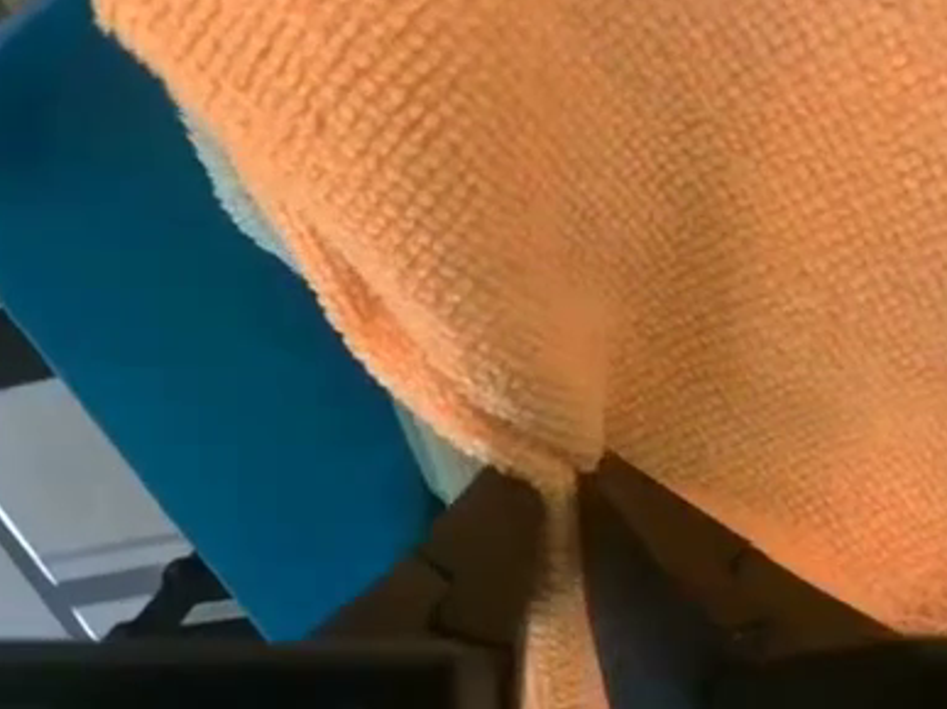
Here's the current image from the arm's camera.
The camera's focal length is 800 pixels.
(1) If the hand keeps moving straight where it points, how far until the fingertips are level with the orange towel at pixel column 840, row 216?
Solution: Around 0.7 cm.
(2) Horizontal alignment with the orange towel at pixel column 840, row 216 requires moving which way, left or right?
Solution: Right.
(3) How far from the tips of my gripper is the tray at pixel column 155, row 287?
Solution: Around 7.5 cm.
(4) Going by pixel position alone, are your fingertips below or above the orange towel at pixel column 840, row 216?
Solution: Below.
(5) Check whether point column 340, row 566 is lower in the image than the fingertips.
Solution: Yes.
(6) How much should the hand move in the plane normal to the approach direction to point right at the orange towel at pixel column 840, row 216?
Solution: 3.7 cm to the right, then 3.4 cm up.
